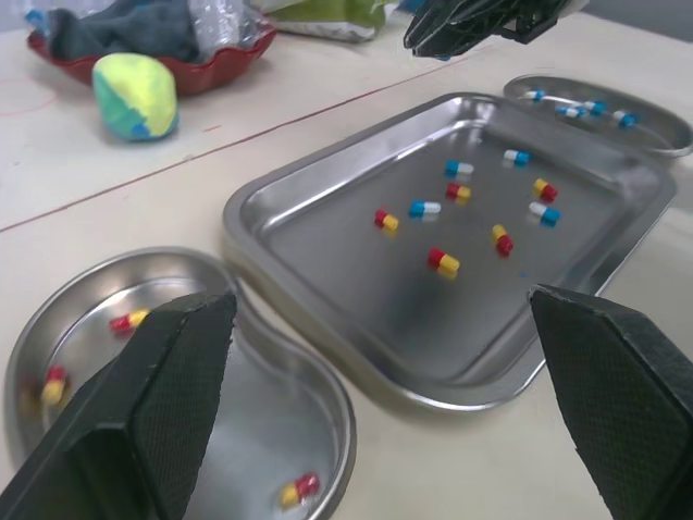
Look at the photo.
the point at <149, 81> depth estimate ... 33 cm
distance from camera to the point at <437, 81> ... 49 cm
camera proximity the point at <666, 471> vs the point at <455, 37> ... the point at <666, 471>
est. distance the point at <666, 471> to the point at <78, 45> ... 47 cm
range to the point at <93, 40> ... 37 cm
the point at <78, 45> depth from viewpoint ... 37 cm
